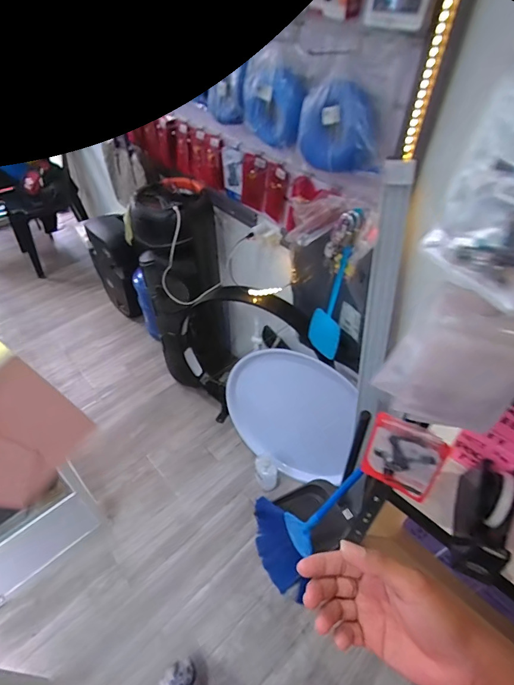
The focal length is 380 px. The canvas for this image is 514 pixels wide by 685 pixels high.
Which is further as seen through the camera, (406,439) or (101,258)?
(101,258)

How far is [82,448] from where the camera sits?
4.919ft

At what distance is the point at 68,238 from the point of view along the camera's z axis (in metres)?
2.390

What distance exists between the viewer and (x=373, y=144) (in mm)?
729

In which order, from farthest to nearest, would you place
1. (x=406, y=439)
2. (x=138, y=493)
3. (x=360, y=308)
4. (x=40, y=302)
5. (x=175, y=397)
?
(x=40, y=302) > (x=175, y=397) > (x=138, y=493) > (x=360, y=308) > (x=406, y=439)

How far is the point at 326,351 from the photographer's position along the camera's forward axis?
113.0cm

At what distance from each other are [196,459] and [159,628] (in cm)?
55.0

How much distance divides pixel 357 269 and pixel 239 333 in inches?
36.62

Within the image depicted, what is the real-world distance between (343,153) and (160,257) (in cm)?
68.1

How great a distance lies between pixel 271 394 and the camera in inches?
56.11

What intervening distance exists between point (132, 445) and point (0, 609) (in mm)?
622

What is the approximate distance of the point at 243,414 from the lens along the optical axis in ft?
4.857

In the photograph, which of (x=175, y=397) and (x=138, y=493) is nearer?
(x=138, y=493)

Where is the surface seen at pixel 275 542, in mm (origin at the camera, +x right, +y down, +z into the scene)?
(63, 678, 1303)

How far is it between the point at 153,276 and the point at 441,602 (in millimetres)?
1216

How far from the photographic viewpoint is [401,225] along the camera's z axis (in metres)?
0.792

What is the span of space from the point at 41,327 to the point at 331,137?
1.814 m

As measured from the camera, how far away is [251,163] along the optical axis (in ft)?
3.495

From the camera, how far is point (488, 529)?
567mm

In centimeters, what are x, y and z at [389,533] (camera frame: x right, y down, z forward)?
(32.3, 46.3, 93.5)

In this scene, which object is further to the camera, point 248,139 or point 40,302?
point 40,302

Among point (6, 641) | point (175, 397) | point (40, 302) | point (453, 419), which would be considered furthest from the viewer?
point (40, 302)

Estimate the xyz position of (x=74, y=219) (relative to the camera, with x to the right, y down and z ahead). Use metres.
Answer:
(-1.128, -0.760, 2.380)
